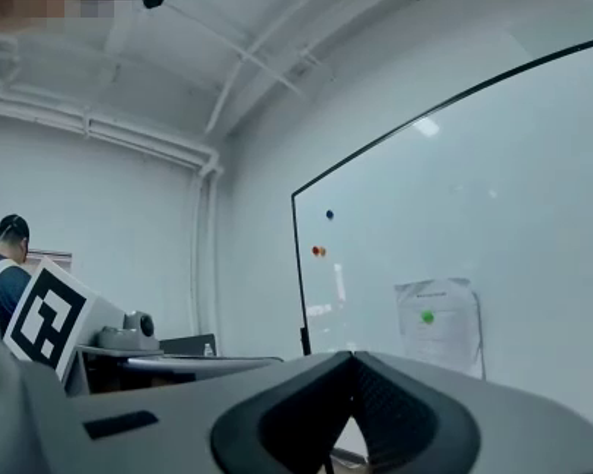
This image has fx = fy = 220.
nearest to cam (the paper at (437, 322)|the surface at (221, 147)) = the paper at (437, 322)
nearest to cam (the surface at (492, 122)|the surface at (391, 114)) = the surface at (492, 122)
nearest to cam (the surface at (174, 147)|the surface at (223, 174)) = the surface at (174, 147)
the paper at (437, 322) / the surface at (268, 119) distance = 7.9ft
